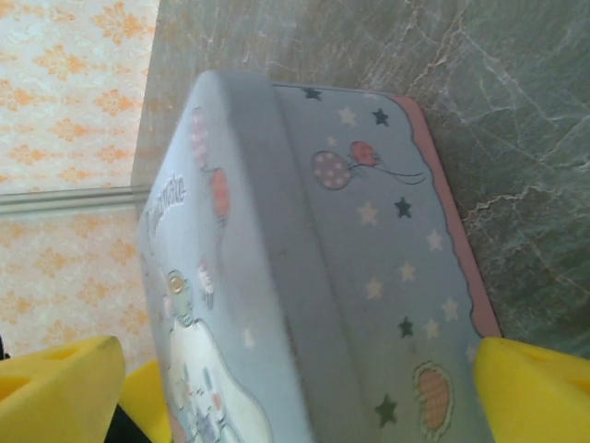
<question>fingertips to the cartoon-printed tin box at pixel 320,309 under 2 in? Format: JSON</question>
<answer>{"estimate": true}</answer>
